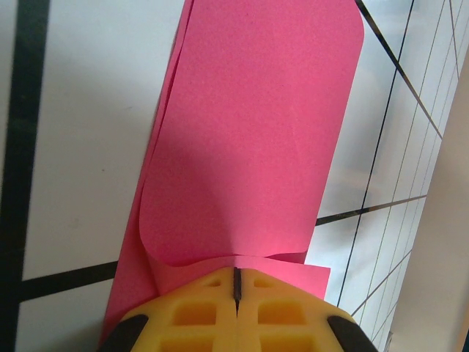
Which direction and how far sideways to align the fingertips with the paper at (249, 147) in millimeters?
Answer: Right: 3 mm
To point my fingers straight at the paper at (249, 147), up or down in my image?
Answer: Up
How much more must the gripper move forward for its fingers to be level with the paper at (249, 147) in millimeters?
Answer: 15 mm
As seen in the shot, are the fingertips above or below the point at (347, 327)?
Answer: Above
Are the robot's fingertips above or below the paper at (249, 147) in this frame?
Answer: Below
